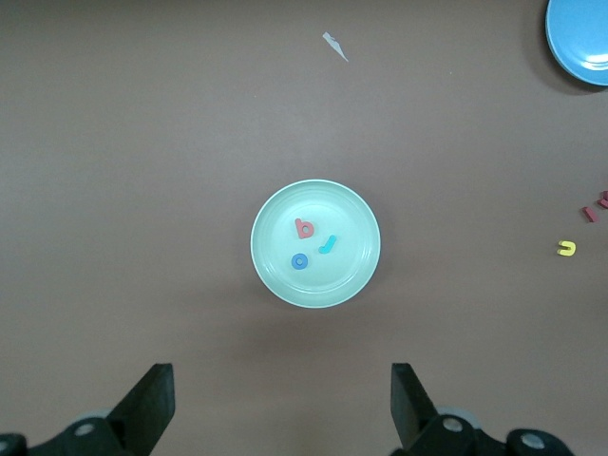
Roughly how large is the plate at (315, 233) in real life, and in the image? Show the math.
Physical size: about 19.6 cm
Opposite edges: (251, 243), (380, 243)
Apparent size = 380 - 251 = 129 px
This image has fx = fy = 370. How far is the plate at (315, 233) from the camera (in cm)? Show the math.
Distance = focal length * physical size / apparent size = 370 * 19.6 / 129 = 56.2 cm
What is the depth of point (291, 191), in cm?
55.9
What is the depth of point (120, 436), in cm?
11.0
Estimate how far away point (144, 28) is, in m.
0.547
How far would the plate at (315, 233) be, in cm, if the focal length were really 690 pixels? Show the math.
Distance = focal length * physical size / apparent size = 690 * 19.6 / 129 = 104.8 cm
